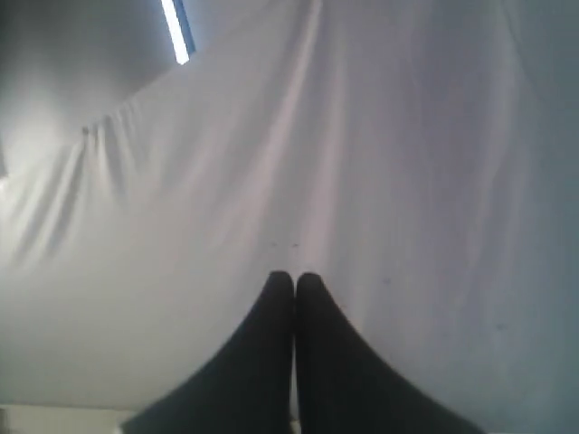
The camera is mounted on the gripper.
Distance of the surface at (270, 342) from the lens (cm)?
8.1

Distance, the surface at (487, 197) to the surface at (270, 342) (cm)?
76.4

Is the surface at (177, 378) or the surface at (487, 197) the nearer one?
surface at (487, 197)

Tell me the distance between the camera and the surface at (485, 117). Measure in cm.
77.5

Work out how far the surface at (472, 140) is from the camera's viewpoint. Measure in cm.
78.3

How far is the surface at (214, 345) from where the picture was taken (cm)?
112.2

